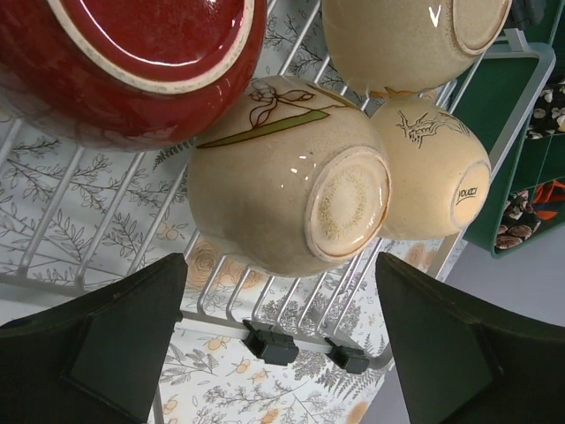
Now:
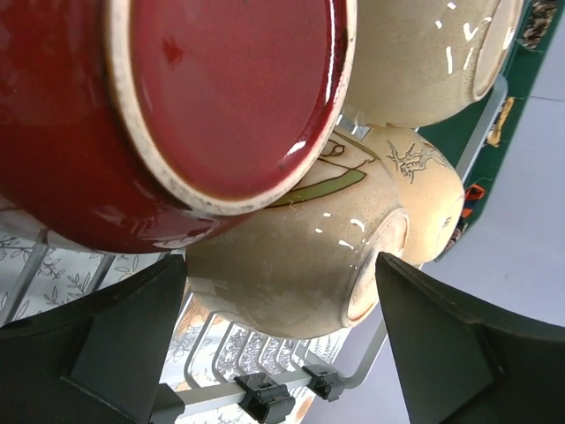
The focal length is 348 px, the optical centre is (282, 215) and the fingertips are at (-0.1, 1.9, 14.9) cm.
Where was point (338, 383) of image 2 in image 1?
[360, 358]
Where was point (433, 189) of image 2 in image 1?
[444, 153]
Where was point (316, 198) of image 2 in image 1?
[277, 131]
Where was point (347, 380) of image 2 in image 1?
[373, 359]
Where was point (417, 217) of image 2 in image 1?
[423, 179]
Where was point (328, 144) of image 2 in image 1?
[295, 91]
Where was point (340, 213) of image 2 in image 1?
[296, 143]
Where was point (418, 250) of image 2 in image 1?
[429, 215]
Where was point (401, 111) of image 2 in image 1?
[392, 72]
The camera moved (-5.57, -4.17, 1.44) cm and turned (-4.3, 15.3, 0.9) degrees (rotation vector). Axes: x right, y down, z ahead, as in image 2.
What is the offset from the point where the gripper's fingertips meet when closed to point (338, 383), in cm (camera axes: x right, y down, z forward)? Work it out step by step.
Same point in image 1: (360, 358)
Lens distortion: small
Corrected for the turn = (360, 358) rotated by (4.3, -15.3, -0.9) degrees = (267, 325)
Parallax in x = 267 - 338 = -71 px
Pixels from centre = 267 - 282 = -15 px
Depth = (focal length * move right - pixels from centre * move ahead) / parallax = (348 * (-5.57) - (-15) * 1.44) / (-71) = (-1938.36 - (-21.6)) / (-71) = -1916.76 / (-71) = 27.0 cm
Right of the camera = (x - centre x) * depth / focal length = (338 - 282) * 27.0 / 348 = 4.3 cm
Down from the camera = (y - centre y) * depth / focal length = (383 - 215) * 27.0 / 348 = 13.0 cm
Offset = (right, down, depth) - fingertips = (4.3, 13.0, 27.0) - (-0.1, 1.9, 14.9) = (4.4, 11.1, 12.1) cm
Would closing now pinch that exact spot? no
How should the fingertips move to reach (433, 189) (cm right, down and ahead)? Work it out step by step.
Same point in image 1: (444, 153)
Lens distortion: small
Corrected for the turn = (444, 153) rotated by (4.3, -15.3, -0.9) degrees = (342, 130)
Parallax in x = 342 - 433 = -91 px
Pixels from centre = 342 - 282 = 60 px
Depth = (focal length * move right - pixels from centre * move ahead) / parallax = (348 * (-5.57) - 60 * 1.44) / (-91) = (-1938.36 - 86.4) / (-91) = -2024.76 / (-91) = 22.3 cm
Right of the camera = (x - centre x) * depth / focal length = (433 - 282) * 22.3 / 348 = 9.7 cm
Down from the camera = (y - centre y) * depth / focal length = (189 - 215) * 22.3 / 348 = -1.7 cm
Offset = (right, down, depth) - fingertips = (9.7, -1.7, 22.3) - (-0.1, 1.9, 14.9) = (9.8, -3.6, 7.4) cm
Would closing now pinch that exact spot? no
